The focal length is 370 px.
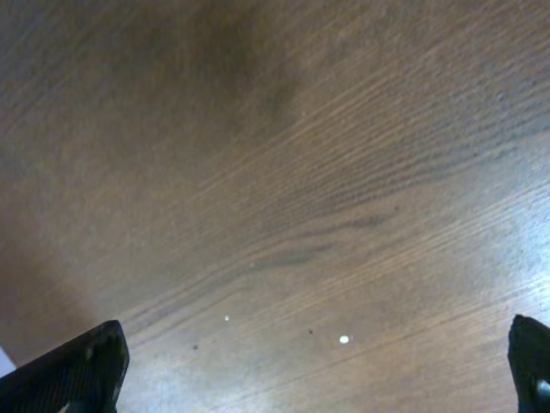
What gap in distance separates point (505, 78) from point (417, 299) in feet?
0.42

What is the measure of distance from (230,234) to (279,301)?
53mm

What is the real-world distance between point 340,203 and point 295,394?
0.473 feet

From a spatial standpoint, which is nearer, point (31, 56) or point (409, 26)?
point (409, 26)

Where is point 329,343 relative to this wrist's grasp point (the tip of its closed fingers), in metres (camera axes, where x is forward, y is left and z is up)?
(0.147, -0.028, -0.055)

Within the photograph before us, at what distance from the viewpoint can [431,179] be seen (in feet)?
0.64

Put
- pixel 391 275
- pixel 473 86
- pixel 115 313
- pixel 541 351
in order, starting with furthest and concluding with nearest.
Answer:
pixel 115 313
pixel 391 275
pixel 473 86
pixel 541 351

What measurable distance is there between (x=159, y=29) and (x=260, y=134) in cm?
8.0

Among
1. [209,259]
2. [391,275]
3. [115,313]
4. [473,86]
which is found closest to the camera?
[473,86]

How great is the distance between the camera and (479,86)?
0.574ft

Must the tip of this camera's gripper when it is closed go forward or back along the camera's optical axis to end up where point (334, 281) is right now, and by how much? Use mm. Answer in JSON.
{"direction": "forward", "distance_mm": 133}

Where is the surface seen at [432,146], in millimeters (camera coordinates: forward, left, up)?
(189, -83, 32)

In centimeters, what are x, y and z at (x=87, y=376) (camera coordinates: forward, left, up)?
(8.0, 3.9, -3.5)

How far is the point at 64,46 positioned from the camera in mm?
228

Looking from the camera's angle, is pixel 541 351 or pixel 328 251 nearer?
pixel 541 351

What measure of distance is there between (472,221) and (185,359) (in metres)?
0.22

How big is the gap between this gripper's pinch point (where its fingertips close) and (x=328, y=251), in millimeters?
130

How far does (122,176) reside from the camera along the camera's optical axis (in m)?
0.24

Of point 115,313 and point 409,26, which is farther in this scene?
point 115,313

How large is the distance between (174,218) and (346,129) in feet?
0.40

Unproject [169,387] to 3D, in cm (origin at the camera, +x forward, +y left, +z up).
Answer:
(29.0, 8.0, -13.8)

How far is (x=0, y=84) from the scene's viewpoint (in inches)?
9.76

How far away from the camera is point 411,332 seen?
22.3 cm

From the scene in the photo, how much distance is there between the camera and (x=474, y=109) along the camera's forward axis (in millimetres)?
179

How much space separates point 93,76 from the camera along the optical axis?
0.23m

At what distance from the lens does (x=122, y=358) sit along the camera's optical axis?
0.290 ft

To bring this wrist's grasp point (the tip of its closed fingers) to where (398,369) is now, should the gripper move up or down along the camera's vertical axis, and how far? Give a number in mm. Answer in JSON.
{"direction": "down", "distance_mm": 71}
